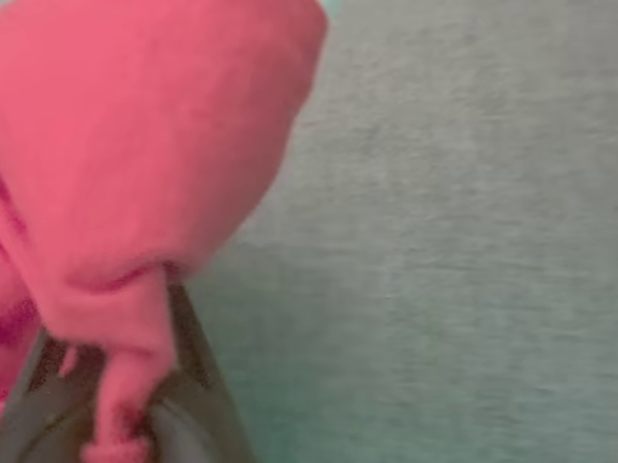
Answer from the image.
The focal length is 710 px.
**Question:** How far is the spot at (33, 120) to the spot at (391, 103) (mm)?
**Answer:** 128mm

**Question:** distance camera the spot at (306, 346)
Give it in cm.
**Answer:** 16.6cm

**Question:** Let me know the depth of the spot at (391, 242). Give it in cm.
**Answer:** 17.6cm

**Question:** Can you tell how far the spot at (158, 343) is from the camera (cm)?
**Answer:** 7.4cm

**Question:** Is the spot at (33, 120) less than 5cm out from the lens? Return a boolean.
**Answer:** false

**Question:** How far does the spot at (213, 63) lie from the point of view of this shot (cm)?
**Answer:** 8.3cm

